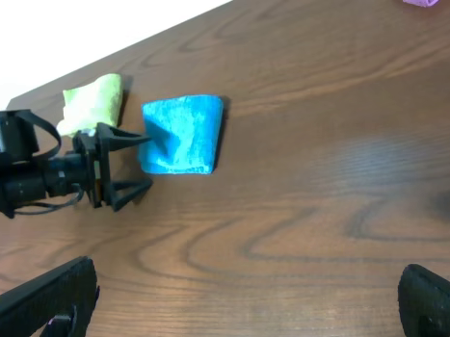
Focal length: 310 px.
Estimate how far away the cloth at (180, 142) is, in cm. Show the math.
Actual span ≈ 12.9 cm
Opposite edges: (180, 97), (180, 173)
Apparent span = 173 − 97 = 76 px
Distance = focal length × actual span / apparent span = 310 × 12.9 / 76 = 52.6 cm
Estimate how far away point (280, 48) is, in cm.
55.9
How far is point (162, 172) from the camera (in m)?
0.531
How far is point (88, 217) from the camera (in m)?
0.579
